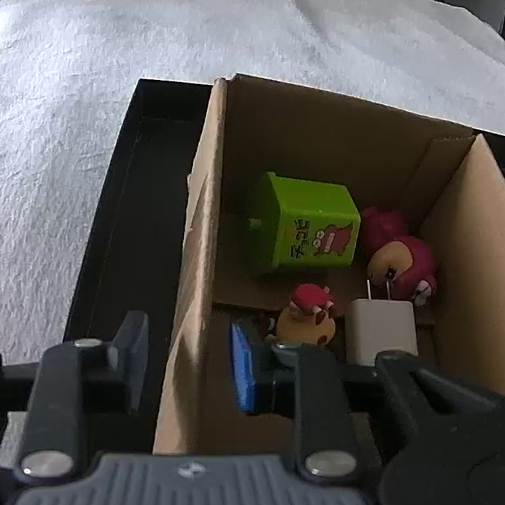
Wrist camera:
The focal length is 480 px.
If you traced a finger across the picture starting from its right side, would it hit the white plug block seen at (377, 323) after the green cube seen at (301, 223)?
Answer:
no
If someone at the camera is told to take the rightmost of the two, which do they pick, the white plug block seen at (377, 323) or the green cube seen at (301, 223)?
Answer:
the white plug block
With the camera held level facing north, which way from centre lies the cardboard box seen at (496, 332), east or west?
Answer:
east
